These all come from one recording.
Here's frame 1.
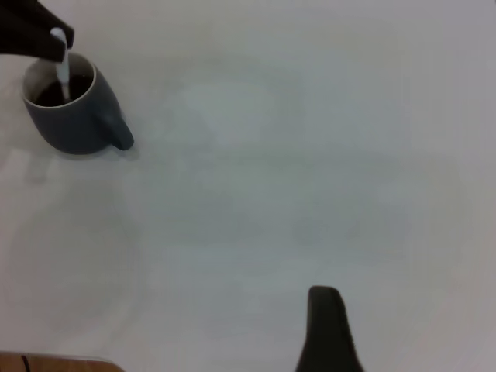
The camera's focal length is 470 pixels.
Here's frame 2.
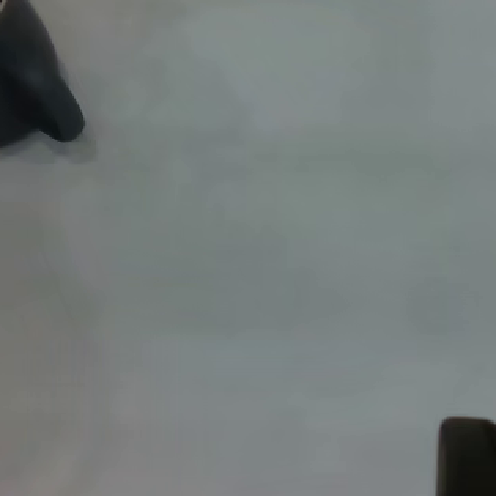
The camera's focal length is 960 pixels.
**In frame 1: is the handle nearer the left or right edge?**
left

